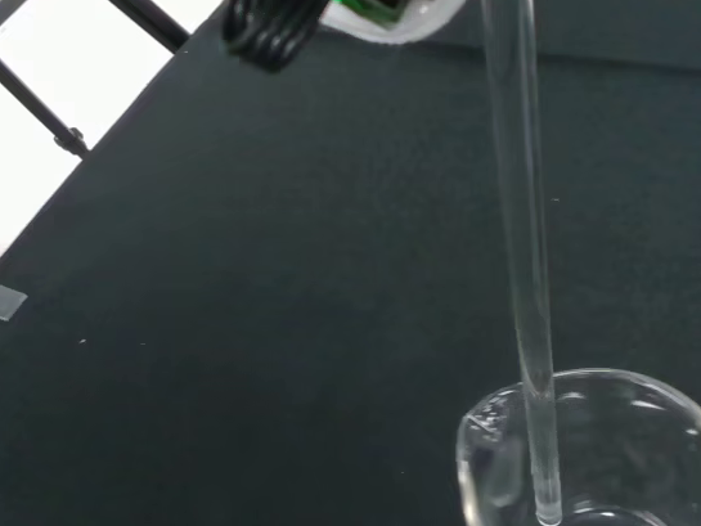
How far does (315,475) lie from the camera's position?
0.34 metres

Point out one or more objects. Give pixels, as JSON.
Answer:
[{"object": "rod", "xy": [524, 260]}]

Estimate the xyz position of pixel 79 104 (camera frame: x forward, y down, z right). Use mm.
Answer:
(1936, -387, -661)

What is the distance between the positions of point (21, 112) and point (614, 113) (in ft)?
6.19

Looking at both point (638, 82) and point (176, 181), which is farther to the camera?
point (176, 181)

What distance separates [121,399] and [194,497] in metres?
0.07

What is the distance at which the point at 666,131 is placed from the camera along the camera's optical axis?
39.1 centimetres

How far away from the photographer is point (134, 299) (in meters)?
0.43

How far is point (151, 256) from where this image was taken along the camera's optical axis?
0.44m

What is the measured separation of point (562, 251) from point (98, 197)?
0.28 metres

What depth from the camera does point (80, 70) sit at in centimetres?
202.4

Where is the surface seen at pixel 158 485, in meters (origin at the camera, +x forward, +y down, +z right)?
(0.354, 0.099, -0.085)

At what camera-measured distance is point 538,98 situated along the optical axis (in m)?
0.43

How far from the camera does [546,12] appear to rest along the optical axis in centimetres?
47.2

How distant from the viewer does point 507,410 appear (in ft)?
0.74

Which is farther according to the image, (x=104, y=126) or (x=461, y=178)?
(x=104, y=126)

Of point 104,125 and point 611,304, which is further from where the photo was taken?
point 104,125

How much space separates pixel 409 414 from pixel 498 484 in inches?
4.39
